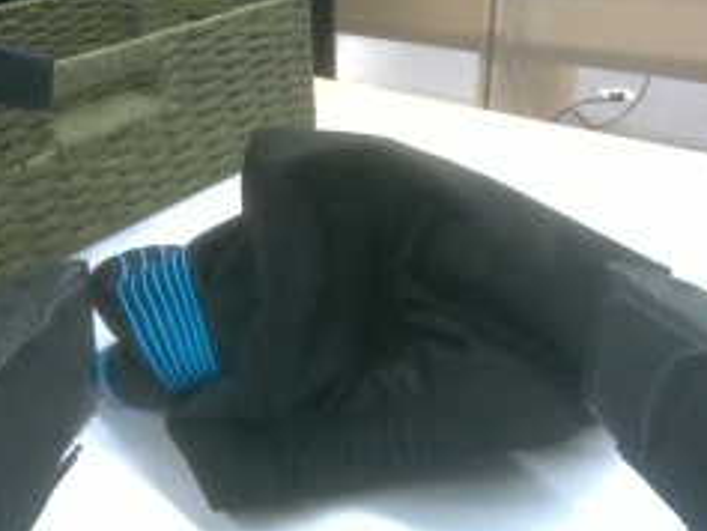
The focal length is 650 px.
Tell me the distance between the basket @ (96, 147) and the garment @ (392, 296).
[1] 13 cm [2] 25 cm
2
Find the depth of the basket @ (96, 147).
[1] 62 cm [2] 26 cm [3] 41 cm
3
Camera distance of the point at (40, 138)?
[1] 37 cm [2] 55 cm
1
Estimate the true distance between the point at (523, 76) and the point at (598, 481).
[1] 180 cm [2] 41 cm [3] 86 cm
1
